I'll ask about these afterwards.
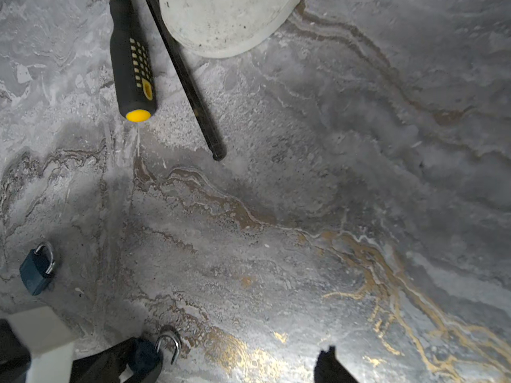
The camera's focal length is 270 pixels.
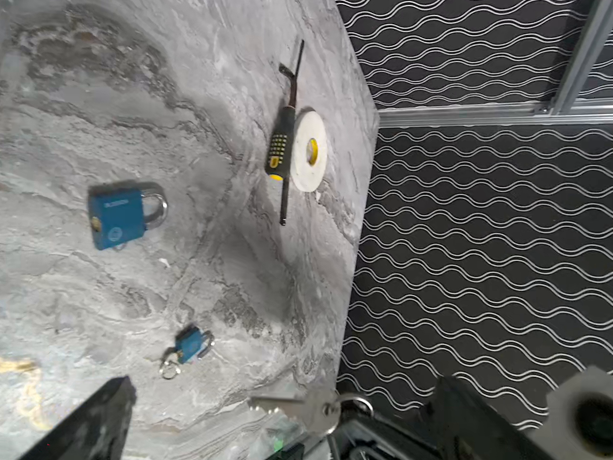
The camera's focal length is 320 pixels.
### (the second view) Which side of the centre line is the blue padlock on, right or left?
left

